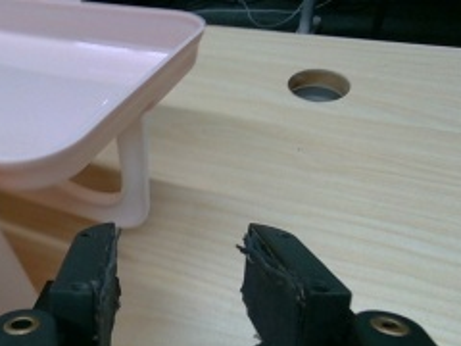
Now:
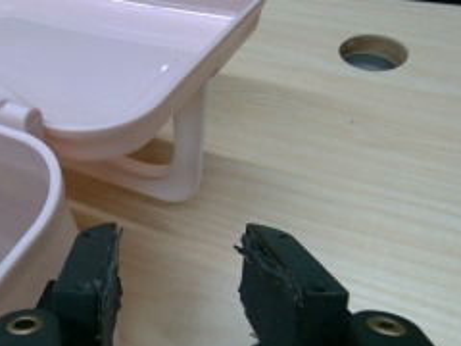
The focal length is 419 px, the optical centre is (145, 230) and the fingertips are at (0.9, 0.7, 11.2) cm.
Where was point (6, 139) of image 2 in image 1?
out of view
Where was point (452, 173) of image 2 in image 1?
[391, 194]
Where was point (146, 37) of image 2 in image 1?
[94, 75]
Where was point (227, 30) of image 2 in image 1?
[161, 65]
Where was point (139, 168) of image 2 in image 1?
[91, 197]
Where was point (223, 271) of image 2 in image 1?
[181, 295]
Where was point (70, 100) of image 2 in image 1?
[16, 135]
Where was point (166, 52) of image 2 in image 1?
[107, 87]
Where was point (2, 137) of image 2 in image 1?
out of view
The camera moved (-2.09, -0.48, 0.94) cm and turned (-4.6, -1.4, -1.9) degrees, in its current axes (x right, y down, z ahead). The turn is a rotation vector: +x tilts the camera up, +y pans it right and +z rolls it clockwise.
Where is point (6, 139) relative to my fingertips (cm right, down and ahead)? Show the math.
Same point in image 1: out of view, so can't triangulate
Depth by eye: about 12.8 cm
Right of the camera = (x - centre x) * depth / focal length = (6 - 145) * 12.8 / 419 = -4.2 cm
Down from the camera = (y - centre y) * depth / focal length = (139 - 230) * 12.8 / 419 = -2.8 cm
Offset = (right, down, depth) - fingertips = (-4.2, -2.8, 12.8) - (0.9, 0.7, 11.2) = (-5.1, -3.5, 1.6) cm
Between the fingers? no
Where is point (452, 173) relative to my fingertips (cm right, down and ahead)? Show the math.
Same point in image 1: (391, 194)
Lens distortion: small
With the camera's turn undone = (391, 194) rotated by (4.6, 1.4, 1.9) degrees = (409, 168)
Shift in x = 409 - 452 = -43 px
Pixels from centre = 409 - 145 = 264 px
Depth = (focal length * move right - pixels from centre * move ahead) / shift = (419 * (-2.09) - 264 * 0.94) / (-43) = (-875.71 - 248.16) / (-43) = -1123.87 / (-43) = 26.1 cm
Right of the camera: about 19.4 cm
Down from the camera: about -3.5 cm
Offset = (right, down, depth) - fingertips = (19.4, -3.5, 26.1) - (0.9, 0.7, 11.2) = (18.5, -4.2, 14.9) cm
Between the fingers? no
